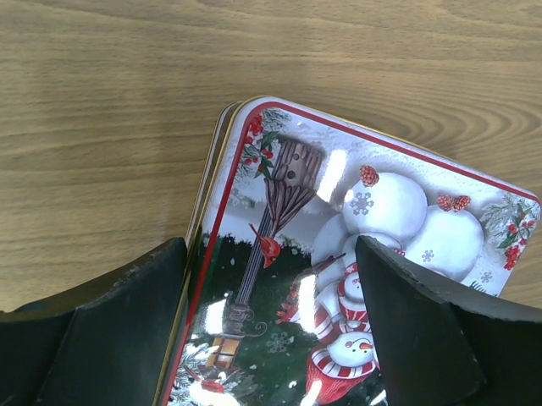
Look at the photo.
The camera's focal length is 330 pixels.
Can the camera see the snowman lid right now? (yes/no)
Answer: yes
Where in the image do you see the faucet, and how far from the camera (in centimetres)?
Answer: no faucet in view
